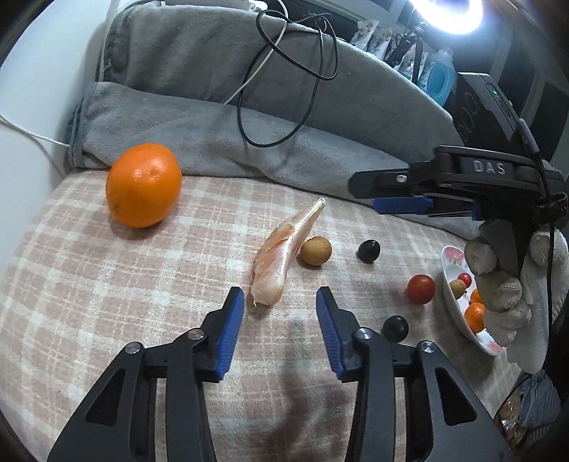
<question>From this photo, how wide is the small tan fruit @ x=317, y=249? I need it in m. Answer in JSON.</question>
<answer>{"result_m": 0.027}</answer>
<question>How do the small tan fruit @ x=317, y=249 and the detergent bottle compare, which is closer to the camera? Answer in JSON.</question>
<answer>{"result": "small tan fruit"}</answer>
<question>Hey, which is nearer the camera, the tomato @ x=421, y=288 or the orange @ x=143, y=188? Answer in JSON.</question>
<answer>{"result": "orange"}</answer>
